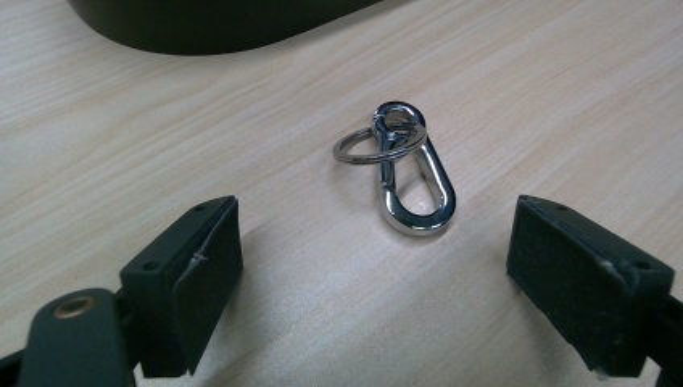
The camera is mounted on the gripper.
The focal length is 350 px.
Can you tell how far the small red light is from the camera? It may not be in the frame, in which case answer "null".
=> null
What is the true 3D distance from point (601, 265) to point (255, 163)?
=> 9.8 cm
